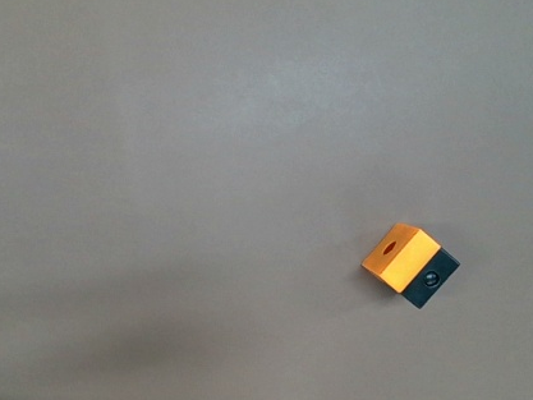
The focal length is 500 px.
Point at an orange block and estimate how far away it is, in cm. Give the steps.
Location: (404, 252)
Edge pixels: (380, 279), (422, 231)
Apparent size = sqrt((422 - 380)^2 + (279 - 231)^2) = 64 px
Actual size ≈ 7.2 cm
Depth = focal length * actual size / apparent size = 500 * 7.2 / 64 = 56.2 cm
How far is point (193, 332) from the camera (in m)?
0.656
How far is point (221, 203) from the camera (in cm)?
63.1
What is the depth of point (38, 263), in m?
0.642
